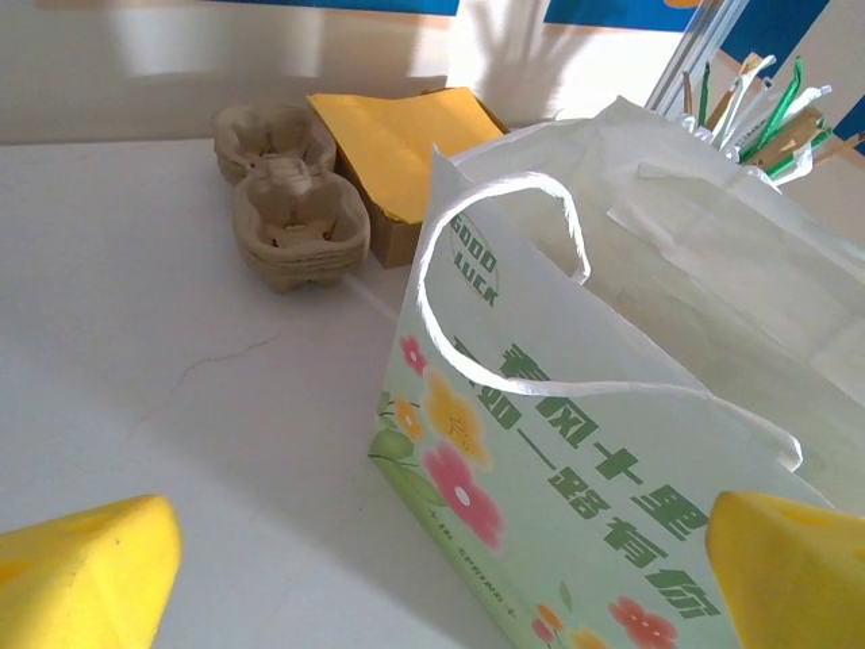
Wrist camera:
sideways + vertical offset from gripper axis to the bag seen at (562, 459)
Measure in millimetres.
47 millimetres to the right and 60 millimetres down.

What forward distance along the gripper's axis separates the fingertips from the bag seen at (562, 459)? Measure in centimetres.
8.9 centimetres.

